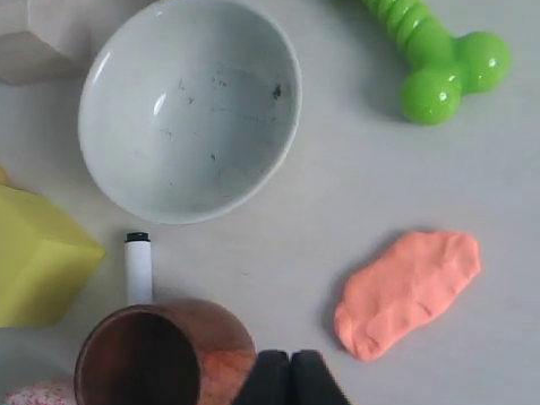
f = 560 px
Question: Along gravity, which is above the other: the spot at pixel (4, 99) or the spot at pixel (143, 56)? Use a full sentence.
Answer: Of the spot at pixel (4, 99) and the spot at pixel (143, 56), the spot at pixel (143, 56) is higher.

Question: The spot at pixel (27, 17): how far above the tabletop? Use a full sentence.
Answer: Relative to the tabletop, the height of the spot at pixel (27, 17) is 5.9 cm.

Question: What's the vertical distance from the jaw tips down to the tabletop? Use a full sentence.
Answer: To bring its tips level with the tabletop, the hand must descend 19.0 cm.

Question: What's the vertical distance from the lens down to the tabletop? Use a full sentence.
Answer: The lens's height over the tabletop is 30.9 cm.

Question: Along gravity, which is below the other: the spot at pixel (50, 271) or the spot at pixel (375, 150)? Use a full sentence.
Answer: The one that's lower is the spot at pixel (375, 150).

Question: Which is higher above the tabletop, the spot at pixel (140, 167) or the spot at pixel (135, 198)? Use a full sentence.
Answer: The one that's higher is the spot at pixel (135, 198).

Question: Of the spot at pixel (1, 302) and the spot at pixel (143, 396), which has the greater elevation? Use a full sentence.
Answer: Of the spot at pixel (1, 302) and the spot at pixel (143, 396), the spot at pixel (1, 302) is higher.

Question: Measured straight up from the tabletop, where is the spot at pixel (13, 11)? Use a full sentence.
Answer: Measured up from the tabletop, the spot at pixel (13, 11) is at 6.0 cm.

